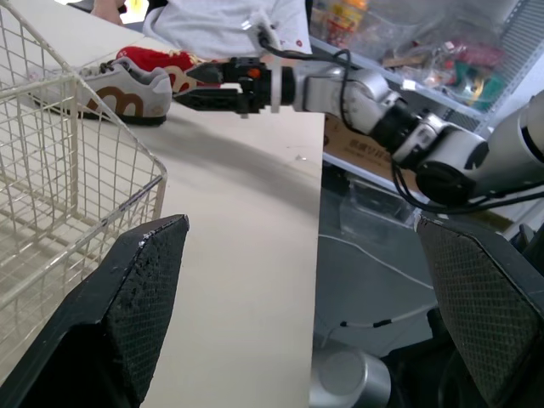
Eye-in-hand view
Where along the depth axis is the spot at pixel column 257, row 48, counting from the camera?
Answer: 41.0 cm
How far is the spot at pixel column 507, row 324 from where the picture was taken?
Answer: 6.4 cm
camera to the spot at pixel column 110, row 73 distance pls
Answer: 38.4 cm
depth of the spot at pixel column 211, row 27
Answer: 94.8 cm
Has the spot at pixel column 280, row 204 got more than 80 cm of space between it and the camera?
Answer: No
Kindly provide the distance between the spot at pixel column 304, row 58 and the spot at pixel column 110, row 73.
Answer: 23.1 cm
